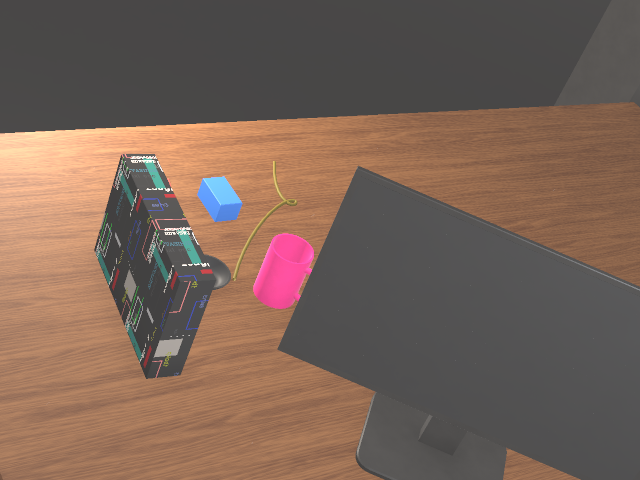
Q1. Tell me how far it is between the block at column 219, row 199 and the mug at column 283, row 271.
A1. 0.22 m

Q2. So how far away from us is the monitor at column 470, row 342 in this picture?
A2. 1.61 m

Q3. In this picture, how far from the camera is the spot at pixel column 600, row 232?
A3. 2.37 m

